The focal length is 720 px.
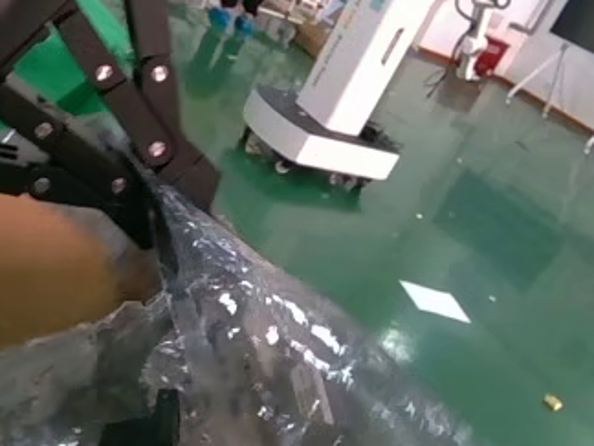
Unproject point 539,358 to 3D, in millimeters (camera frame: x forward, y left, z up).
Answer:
(2857, -878, -489)

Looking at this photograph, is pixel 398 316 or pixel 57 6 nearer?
pixel 57 6

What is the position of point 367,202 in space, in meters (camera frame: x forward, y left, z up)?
(3.447, -0.319, 0.100)

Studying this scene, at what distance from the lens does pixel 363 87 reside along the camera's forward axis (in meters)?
3.163

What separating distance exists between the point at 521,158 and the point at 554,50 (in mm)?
2387

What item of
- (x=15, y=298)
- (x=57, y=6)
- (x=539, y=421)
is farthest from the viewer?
(x=539, y=421)

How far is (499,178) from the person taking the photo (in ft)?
15.877

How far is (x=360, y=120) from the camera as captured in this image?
3.270 meters

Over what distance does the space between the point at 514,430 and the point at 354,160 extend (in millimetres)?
1368

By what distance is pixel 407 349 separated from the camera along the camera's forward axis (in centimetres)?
246.1

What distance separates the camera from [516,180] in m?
4.949

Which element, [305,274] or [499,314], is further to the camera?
[499,314]

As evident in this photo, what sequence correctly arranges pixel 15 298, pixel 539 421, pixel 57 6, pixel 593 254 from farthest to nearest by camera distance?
pixel 593 254 → pixel 539 421 → pixel 15 298 → pixel 57 6

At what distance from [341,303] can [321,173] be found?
1.058m

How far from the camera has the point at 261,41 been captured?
5.274 meters

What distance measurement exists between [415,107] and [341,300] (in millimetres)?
3377

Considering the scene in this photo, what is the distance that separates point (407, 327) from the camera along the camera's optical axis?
2.584 metres

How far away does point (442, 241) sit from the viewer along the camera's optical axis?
3.460 metres

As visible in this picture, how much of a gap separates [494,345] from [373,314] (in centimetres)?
51.3

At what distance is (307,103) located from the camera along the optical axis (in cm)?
326.4

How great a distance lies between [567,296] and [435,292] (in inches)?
37.04

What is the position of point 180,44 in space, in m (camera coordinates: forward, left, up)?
(4.330, 0.716, 1.099)

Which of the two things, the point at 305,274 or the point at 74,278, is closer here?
the point at 74,278
